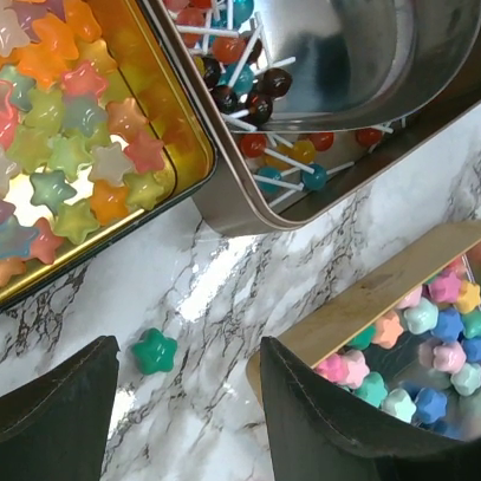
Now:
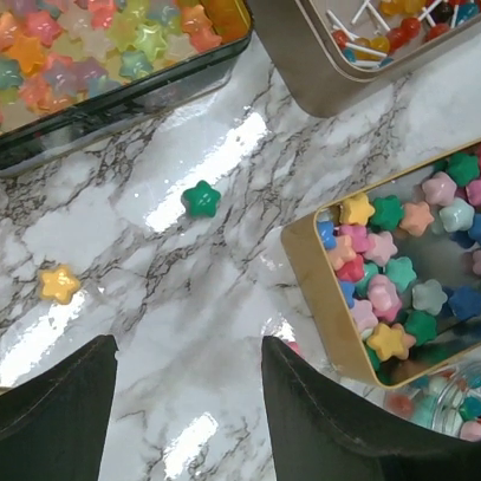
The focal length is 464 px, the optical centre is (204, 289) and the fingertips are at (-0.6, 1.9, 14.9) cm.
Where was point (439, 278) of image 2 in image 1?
[405, 383]
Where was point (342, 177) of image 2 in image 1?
[307, 289]
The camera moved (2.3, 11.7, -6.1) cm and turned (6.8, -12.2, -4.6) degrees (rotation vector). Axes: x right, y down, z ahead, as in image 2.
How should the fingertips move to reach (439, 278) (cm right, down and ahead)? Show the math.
Same point in image 1: (405, 383)
Lens distortion: small
Corrected for the turn = (405, 383) rotated by (-6.8, 12.2, 4.6) degrees = (535, 482)
Parallax in y = 482 − 278 = 204 px
Pixels from centre = 482 − 289 = 193 px
Depth = (focal length × move down − pixels from centre × move ahead) / parallax = (464 × 11.7 − 193 × (-6.1)) / 204 = (5428.8 − (-1177.3)) / 204 = 6606.1 / 204 = 32.4 cm
Right of the camera = (x − centre x) × depth / focal length = (439 − 204) × 32.4 / 464 = 16.4 cm
Down from the camera = (y − centre y) × depth / focal length = (278 − 289) × 32.4 / 464 = -0.8 cm
From the fingertips = (right, down, depth) − fingertips = (16.4, -0.8, 32.4) − (-0.6, 1.9, 14.9) = (17.0, -2.7, 17.5) cm
Would closing now pinch that exact spot? no
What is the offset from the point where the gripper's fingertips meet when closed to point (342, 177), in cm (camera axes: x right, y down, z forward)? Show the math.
Same point in image 1: (307, 289)
Lens distortion: small
Corrected for the turn = (307, 289) rotated by (-6.8, 12.2, 4.6) degrees = (416, 360)
Parallax in y = 360 − 177 = 183 px
Pixels from centre = 360 − 289 = 71 px
Depth = (focal length × move down − pixels from centre × move ahead) / parallax = (464 × 11.7 − 71 × (-6.1)) / 183 = (5428.8 − (-433.1)) / 183 = 5861.9 / 183 = 32.0 cm
Right of the camera = (x − centre x) × depth / focal length = (342 − 204) × 32.0 / 464 = 9.5 cm
Down from the camera = (y − centre y) × depth / focal length = (177 − 289) × 32.0 / 464 = -7.7 cm
From the fingertips = (right, down, depth) − fingertips = (9.5, -7.7, 32.0) − (-0.6, 1.9, 14.9) = (10.1, -9.6, 17.1) cm
Would closing now pinch that exact spot? no
